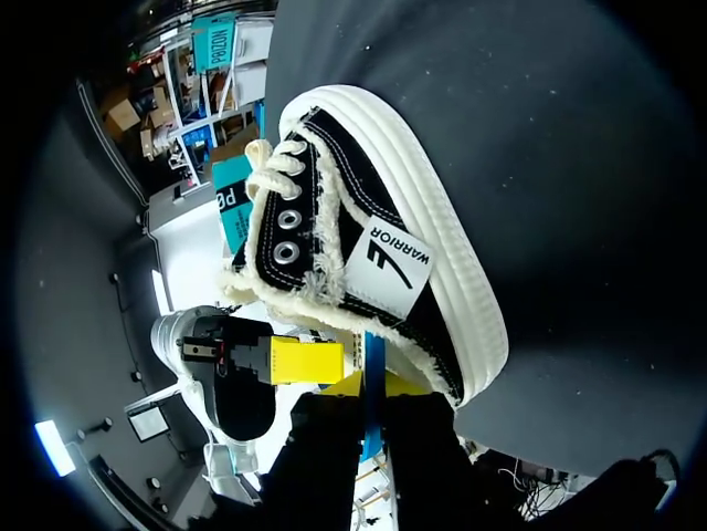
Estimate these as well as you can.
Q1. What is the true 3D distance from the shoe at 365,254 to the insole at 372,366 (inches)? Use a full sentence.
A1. Going straight from the shoe at 365,254 to the insole at 372,366 covers 1.9 inches.

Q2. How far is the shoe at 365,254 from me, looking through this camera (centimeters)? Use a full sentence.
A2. Relative to the camera, the shoe at 365,254 sits at a depth of 10.1 centimeters.

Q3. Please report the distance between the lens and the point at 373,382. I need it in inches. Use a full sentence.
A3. The point at 373,382 is at a depth of 3.7 inches.

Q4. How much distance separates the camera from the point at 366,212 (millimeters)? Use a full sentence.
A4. The point at 366,212 has a depth from the camera of 108 millimeters.

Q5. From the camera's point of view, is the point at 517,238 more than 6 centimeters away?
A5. yep

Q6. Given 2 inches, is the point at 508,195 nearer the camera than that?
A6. nope

